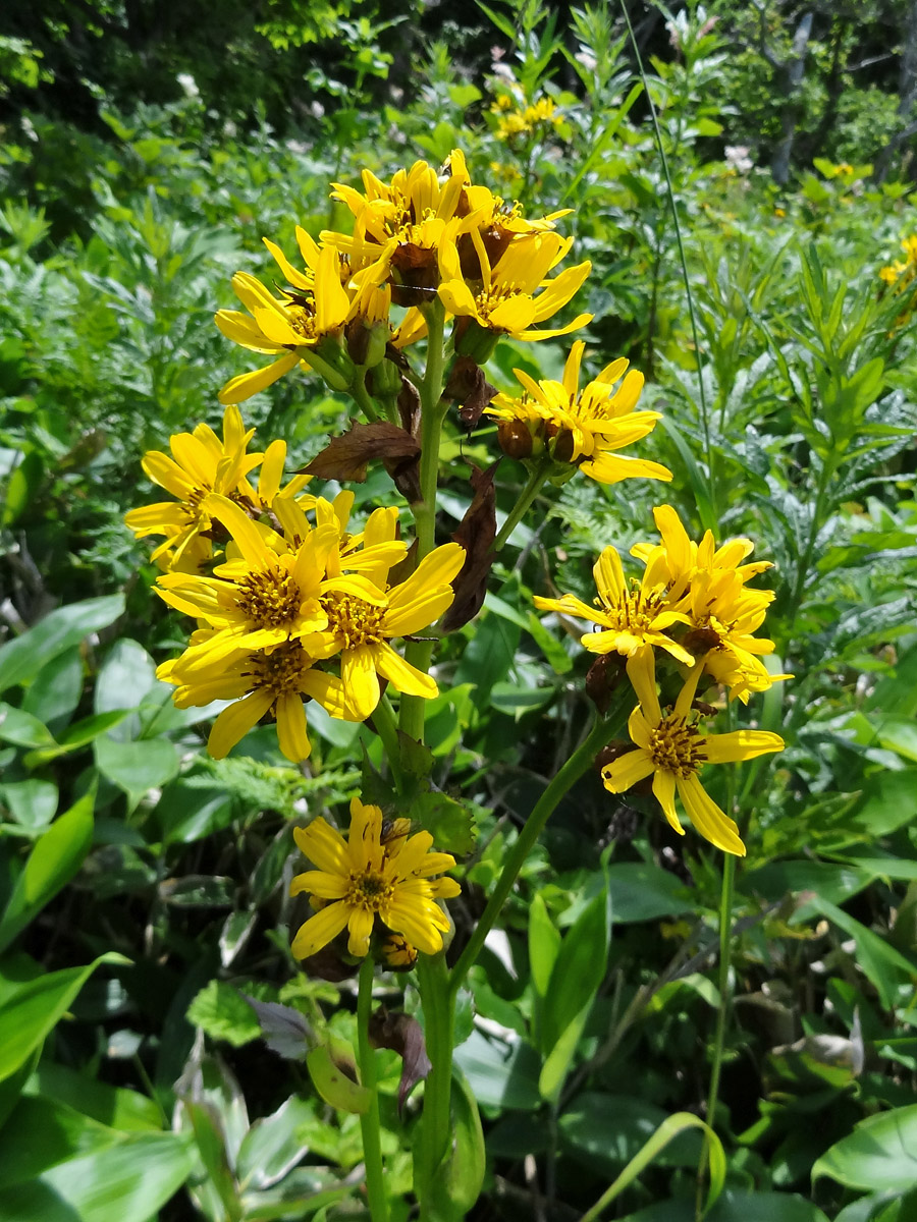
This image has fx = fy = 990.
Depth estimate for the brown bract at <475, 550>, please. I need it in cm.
24.5
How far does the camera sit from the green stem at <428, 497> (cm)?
25.4
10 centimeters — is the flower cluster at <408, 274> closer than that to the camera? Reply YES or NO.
NO
